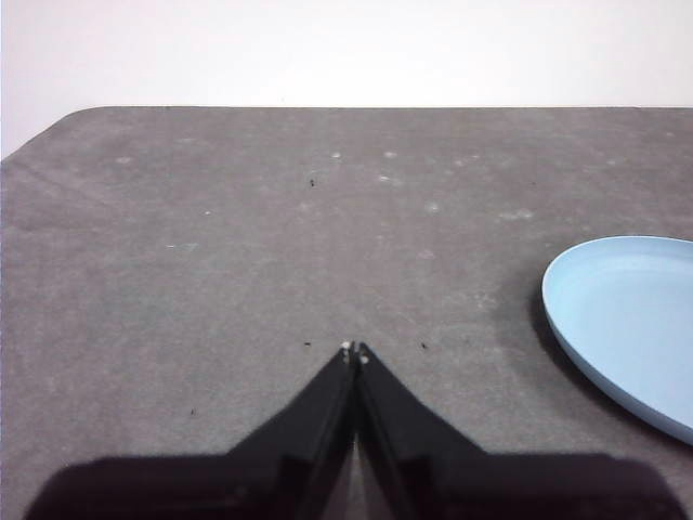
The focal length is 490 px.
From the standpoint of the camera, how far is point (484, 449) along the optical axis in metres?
0.245

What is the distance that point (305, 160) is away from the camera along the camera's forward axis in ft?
1.844

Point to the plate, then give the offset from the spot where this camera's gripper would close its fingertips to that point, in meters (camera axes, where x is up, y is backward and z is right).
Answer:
(628, 326), offset (-0.016, -0.186, 0.176)

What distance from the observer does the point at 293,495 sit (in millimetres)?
63

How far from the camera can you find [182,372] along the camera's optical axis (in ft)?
0.924

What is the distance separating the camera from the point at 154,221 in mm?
428

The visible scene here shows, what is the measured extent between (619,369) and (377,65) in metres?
0.574

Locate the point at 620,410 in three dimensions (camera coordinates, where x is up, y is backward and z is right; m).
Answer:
(-0.081, -0.268, 0.144)

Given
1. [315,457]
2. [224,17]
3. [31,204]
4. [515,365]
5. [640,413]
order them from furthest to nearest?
[224,17] > [31,204] > [515,365] > [640,413] > [315,457]

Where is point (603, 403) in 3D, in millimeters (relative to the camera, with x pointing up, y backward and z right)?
(-78, -271, 137)

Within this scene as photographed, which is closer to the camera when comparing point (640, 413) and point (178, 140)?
point (640, 413)

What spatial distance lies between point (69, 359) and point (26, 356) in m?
0.026

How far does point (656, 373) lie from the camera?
0.940 feet

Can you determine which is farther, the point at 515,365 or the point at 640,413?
the point at 515,365

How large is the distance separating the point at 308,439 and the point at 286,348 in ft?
0.727

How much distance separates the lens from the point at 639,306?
337mm

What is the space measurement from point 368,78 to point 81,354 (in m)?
0.580

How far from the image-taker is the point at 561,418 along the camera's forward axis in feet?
0.860
